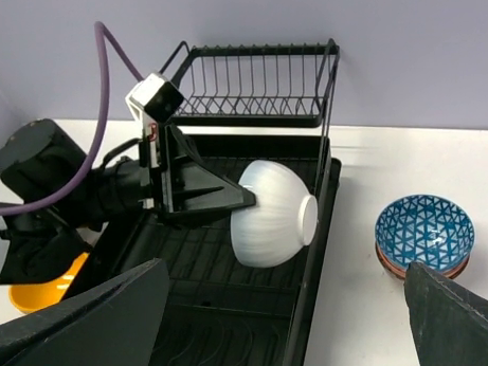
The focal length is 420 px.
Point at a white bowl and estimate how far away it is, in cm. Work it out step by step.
Location: (270, 231)
Edge pixels: (274, 162), (274, 266)
Apparent span = 266 - 162 = 104 px
Real span: about 10.7 cm
Distance from the camera = focal length * real span / apparent span = 420 * 10.7 / 104 = 43.2 cm
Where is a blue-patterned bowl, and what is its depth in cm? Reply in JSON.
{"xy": [428, 230], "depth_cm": 55.8}
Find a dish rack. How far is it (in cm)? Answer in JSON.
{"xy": [230, 349], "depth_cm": 51.0}
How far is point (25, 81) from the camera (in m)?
0.89
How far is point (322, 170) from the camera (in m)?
0.59
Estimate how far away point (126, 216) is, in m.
0.44
